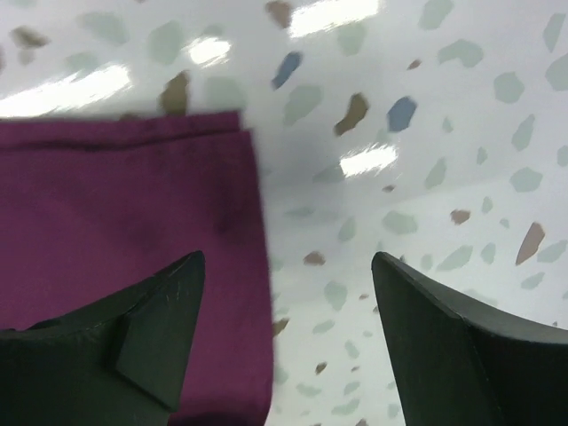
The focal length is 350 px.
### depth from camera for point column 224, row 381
It's 219mm away.

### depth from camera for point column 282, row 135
It's 153mm away.

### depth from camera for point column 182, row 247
It's 172mm away.

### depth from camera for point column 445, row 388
It's 80mm away.

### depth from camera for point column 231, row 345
It's 205mm away.

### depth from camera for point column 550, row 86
It's 155mm away.

